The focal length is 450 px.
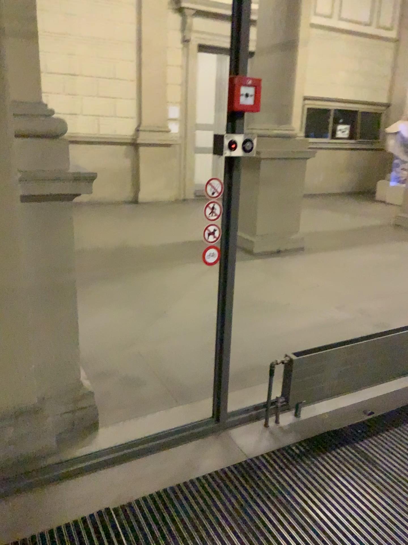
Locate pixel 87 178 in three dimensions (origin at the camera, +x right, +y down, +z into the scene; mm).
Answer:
(-521, -393, 2023)

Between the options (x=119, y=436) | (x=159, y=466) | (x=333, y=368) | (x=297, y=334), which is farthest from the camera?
(x=297, y=334)

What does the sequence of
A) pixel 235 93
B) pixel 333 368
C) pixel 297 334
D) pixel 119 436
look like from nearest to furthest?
pixel 235 93 → pixel 119 436 → pixel 333 368 → pixel 297 334

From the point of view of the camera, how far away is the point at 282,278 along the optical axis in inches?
193

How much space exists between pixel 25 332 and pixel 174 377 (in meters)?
1.13

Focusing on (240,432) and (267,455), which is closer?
(267,455)

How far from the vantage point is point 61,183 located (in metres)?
1.98

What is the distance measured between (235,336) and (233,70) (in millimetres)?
2067

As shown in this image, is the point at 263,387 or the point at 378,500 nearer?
the point at 378,500

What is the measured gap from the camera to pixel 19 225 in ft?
6.33

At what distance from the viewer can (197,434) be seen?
7.62 feet

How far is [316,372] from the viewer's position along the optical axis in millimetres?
2490

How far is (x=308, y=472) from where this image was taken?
2.10m

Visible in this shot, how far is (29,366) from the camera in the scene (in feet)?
6.97

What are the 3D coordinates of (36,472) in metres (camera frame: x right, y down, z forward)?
(-0.75, 0.92, 2.01)

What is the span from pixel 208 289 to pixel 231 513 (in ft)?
8.98

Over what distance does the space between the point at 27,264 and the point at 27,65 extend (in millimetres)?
843

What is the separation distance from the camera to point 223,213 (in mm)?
2076

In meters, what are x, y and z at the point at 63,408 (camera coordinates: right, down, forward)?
(-0.69, 0.71, 2.25)

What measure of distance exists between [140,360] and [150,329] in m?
0.47

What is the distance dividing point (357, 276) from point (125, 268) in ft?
8.42

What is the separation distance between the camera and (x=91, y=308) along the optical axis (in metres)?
3.90

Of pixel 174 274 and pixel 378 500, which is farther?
pixel 174 274
